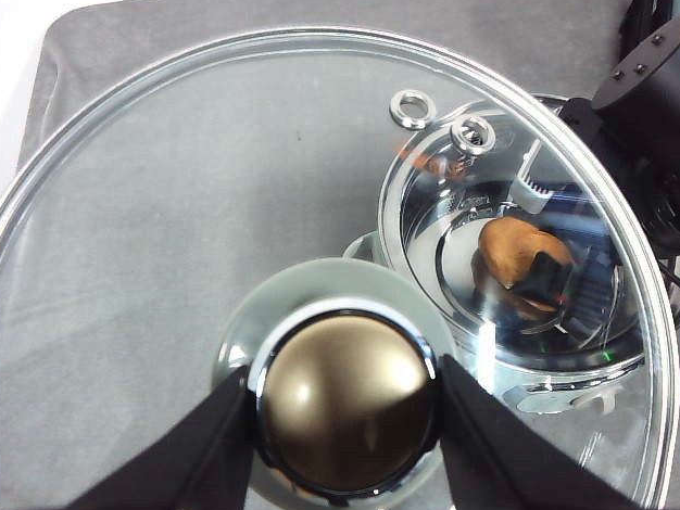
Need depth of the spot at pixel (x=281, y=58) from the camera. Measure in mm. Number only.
171
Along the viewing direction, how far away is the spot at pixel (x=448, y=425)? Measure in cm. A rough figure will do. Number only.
10
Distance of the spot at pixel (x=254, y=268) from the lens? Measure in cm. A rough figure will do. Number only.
54
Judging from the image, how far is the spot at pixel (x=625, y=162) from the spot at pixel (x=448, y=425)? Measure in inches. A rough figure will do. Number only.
9
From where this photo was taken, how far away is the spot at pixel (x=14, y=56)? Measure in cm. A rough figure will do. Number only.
74
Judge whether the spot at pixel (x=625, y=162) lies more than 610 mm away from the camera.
no
